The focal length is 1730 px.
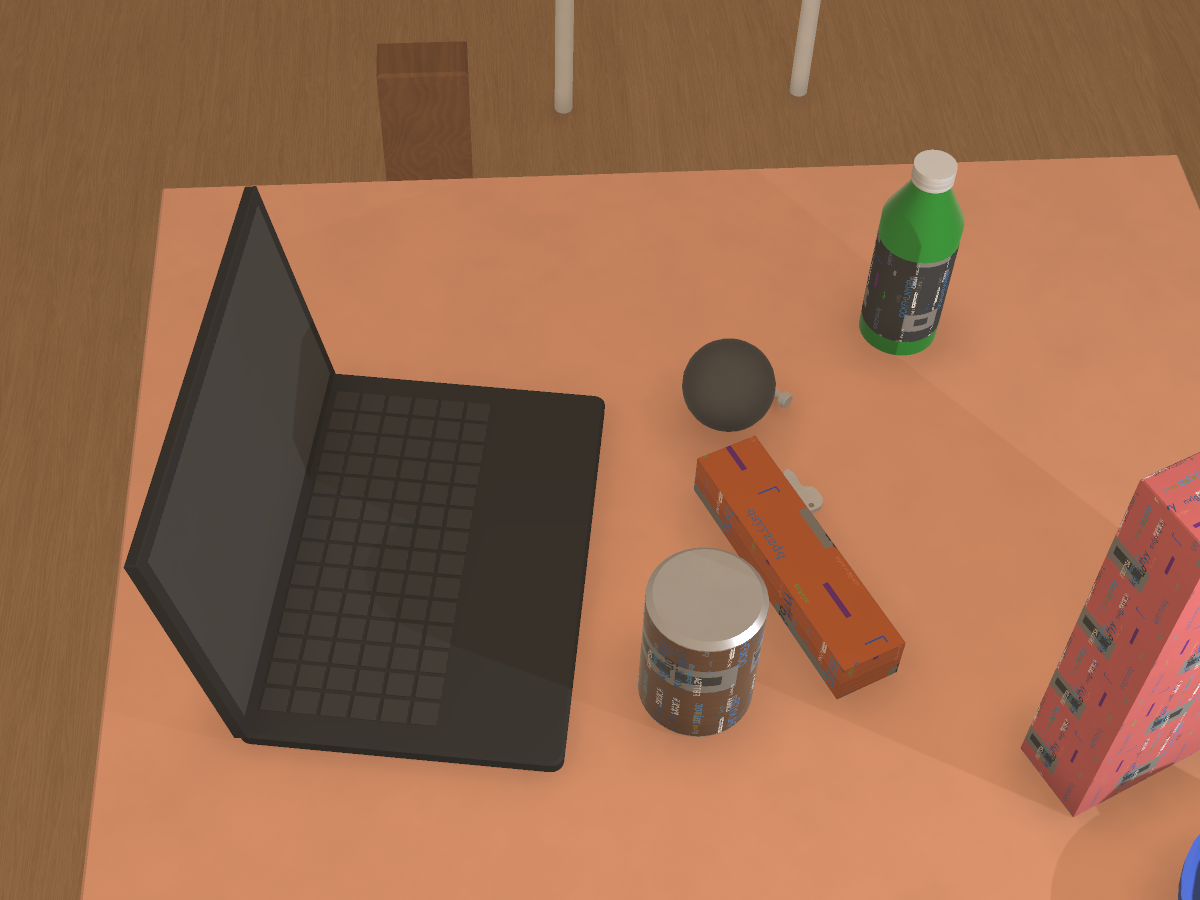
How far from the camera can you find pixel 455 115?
2370 millimetres

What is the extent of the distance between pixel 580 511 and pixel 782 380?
199 millimetres

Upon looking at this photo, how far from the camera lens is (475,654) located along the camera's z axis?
1.112m

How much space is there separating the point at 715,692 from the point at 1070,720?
8.29 inches

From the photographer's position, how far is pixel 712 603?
102.4cm

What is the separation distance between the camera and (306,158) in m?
2.646

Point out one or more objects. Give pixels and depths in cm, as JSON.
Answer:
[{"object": "can", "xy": [701, 640], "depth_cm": 100.8}, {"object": "box", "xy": [798, 567], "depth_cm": 113.0}]

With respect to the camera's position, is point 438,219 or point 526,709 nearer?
point 526,709

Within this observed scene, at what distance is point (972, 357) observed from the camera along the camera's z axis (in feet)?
4.260

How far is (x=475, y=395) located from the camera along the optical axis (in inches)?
49.10

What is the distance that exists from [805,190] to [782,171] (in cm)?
2.8

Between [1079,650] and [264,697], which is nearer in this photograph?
[1079,650]

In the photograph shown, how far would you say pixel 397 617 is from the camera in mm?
1128

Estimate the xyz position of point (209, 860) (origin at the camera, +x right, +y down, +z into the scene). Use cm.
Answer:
(-23.3, 24.5, 103.2)

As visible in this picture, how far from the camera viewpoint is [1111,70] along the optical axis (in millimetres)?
2827

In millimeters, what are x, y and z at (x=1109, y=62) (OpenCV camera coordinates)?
(838, -637, 2840)

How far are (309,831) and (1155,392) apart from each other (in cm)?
69.0

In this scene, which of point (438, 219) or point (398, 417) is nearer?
point (398, 417)
